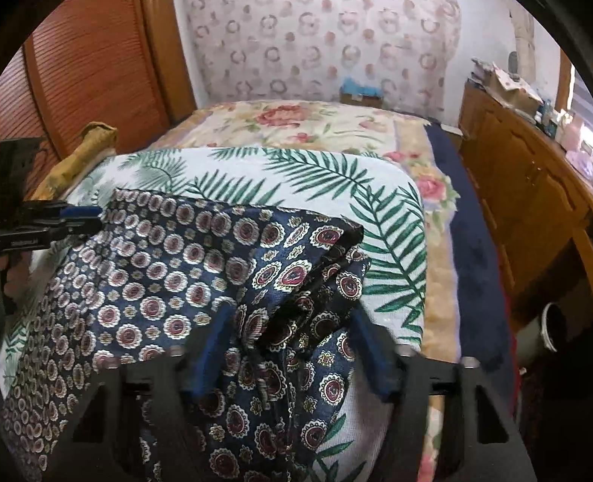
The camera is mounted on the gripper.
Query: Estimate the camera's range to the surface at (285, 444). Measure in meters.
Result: 0.071 m
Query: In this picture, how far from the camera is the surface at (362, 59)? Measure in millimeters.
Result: 1294 mm
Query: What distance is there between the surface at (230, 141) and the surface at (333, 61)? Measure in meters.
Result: 1.217 m
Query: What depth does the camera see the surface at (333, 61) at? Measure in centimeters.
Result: 137.2 cm
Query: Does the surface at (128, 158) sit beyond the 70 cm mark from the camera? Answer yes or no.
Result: no
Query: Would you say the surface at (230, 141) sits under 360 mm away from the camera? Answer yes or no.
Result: no
